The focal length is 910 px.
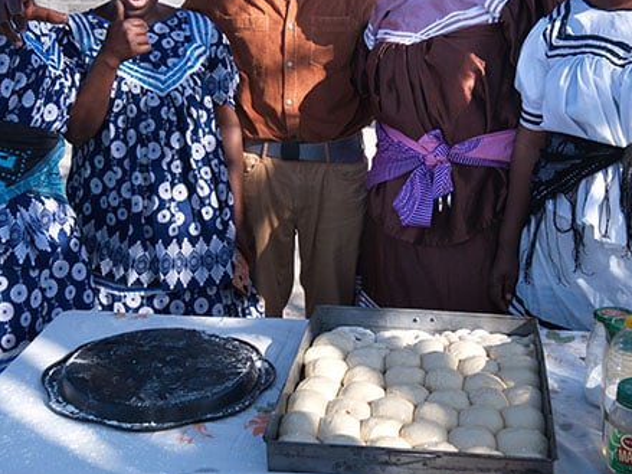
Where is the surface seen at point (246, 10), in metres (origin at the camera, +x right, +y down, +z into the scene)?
(-0.22, -0.73, 2.90)

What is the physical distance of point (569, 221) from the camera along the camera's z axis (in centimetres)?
232

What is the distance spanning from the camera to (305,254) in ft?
10.2

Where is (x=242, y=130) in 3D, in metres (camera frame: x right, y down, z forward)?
(-0.24, -0.35, 2.99)

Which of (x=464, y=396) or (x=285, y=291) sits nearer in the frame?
(x=464, y=396)

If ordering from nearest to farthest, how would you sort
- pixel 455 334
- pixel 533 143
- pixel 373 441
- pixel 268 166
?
pixel 373 441
pixel 455 334
pixel 533 143
pixel 268 166

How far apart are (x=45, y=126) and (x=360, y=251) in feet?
3.86

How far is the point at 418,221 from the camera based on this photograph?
263cm

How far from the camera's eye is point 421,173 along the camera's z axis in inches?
104

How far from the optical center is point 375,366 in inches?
72.8

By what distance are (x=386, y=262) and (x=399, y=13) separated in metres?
0.75

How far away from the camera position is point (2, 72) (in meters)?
2.20

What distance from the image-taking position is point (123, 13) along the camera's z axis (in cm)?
245

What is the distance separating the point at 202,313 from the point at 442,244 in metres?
0.73

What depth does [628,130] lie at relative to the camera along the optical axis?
7.11 feet

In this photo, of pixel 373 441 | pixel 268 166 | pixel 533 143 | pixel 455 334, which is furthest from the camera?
pixel 268 166

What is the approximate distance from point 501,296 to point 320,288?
737 mm

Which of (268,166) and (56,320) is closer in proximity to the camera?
(56,320)

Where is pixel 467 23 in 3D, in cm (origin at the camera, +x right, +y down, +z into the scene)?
(43, -61, 258)

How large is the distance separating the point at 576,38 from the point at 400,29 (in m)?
0.57

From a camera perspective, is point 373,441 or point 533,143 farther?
point 533,143

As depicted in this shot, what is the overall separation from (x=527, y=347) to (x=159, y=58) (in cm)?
133

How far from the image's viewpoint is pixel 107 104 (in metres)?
2.46
